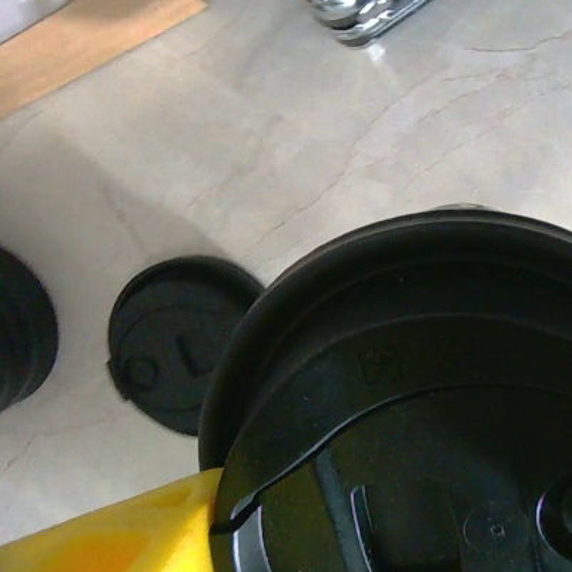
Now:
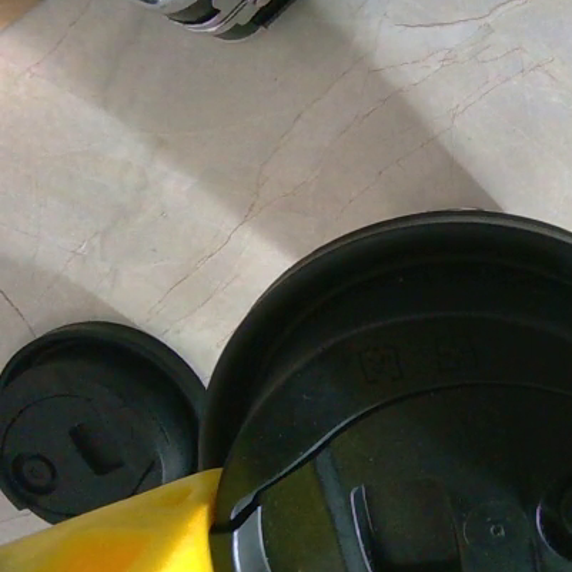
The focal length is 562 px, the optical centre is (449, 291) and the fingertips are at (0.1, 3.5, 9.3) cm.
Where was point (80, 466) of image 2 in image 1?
[179, 369]
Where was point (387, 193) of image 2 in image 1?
[447, 170]
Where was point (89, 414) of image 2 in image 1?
[192, 326]
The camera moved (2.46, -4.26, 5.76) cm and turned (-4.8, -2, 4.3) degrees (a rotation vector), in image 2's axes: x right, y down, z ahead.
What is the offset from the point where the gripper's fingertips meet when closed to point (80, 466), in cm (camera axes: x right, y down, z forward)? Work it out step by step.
Same point in image 1: (179, 369)
Lens distortion: small
Without the rotation = (179, 369) rotated by (4.8, 2, -4.3) degrees = (210, 339)
Disparity in x = 210 - 80 = 130 px
Pixels from centre = 210 - 449 = -239 px
Depth = (focal length * move right - pixels from centre * move ahead) / disparity = (562 * 2.46 - (-239) * 5.76) / 130 = (1382.52 - (-1376.64)) / 130 = 2759.16 / 130 = 21.2 cm
Right of the camera ~ -14.1 cm
Down from the camera ~ 6.7 cm
From the fingertips = (right, down, depth) - fingertips = (-14.1, 6.7, 21.2) - (0.1, 3.5, 9.3) = (-14.2, 3.2, 11.9) cm
Would the fingertips close on that exact spot? no
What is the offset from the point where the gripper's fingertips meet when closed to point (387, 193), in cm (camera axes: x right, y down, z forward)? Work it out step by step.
Same point in image 1: (447, 170)
Lens distortion: small
Without the rotation = (447, 170) rotated by (4.8, 2, -4.3) degrees = (456, 119)
Disparity in y = 119 - 193 = -74 px
Pixels from centre = 119 - 291 = -172 px
Depth = (focal length * move down - pixels from centre * move ahead) / disparity = (562 * (-4.26) - (-172) * 5.76) / (-74) = (-2394.12 - (-990.72)) / (-74) = -1403.4 / (-74) = 19.0 cm
Right of the camera = (x - centre x) * depth / focal length = (387 - 449) * 19.0 / 562 = -2.1 cm
Down from the camera = (y - centre y) * depth / focal length = (193 - 291) * 19.0 / 562 = -3.3 cm
From the fingertips = (right, down, depth) - fingertips = (-2.1, -3.3, 19.0) - (0.1, 3.5, 9.3) = (-2.2, -6.8, 9.7) cm
Would the fingertips close on that exact spot? no
